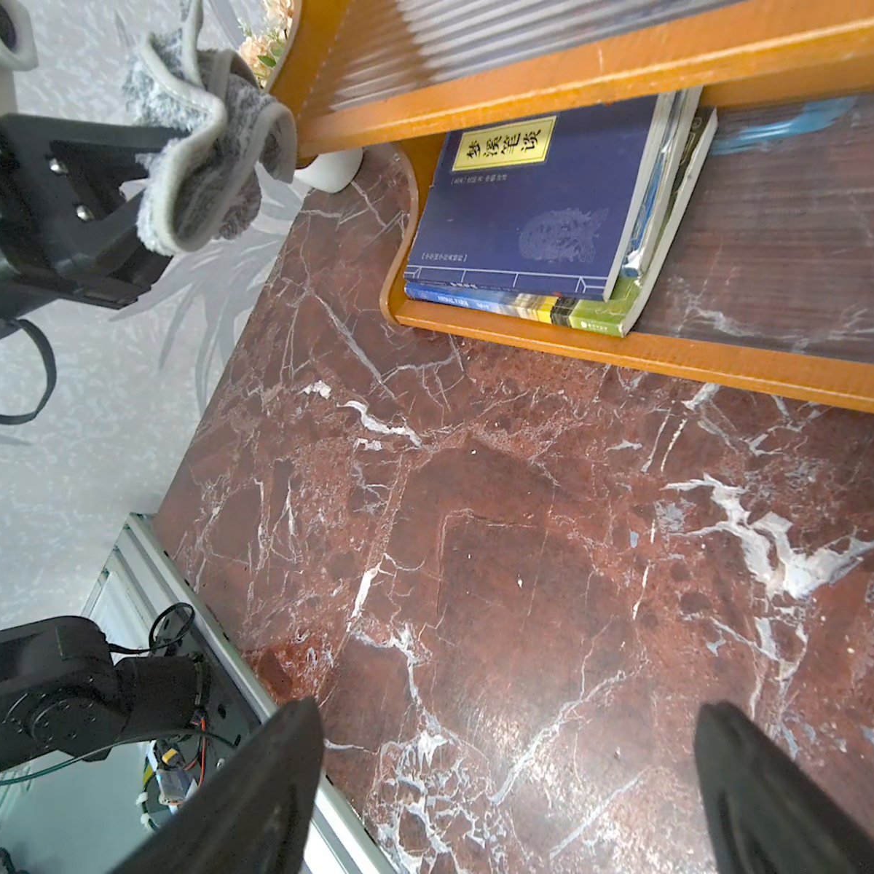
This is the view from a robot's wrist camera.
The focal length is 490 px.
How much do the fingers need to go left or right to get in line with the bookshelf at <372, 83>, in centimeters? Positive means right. -8
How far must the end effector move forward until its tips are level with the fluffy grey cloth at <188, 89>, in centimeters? 21
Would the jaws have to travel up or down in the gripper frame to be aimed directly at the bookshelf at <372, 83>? up
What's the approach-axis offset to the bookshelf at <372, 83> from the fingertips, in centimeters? 27
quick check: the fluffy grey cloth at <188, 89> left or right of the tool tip left
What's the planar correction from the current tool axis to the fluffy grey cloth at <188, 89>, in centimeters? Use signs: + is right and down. (-15, -12)
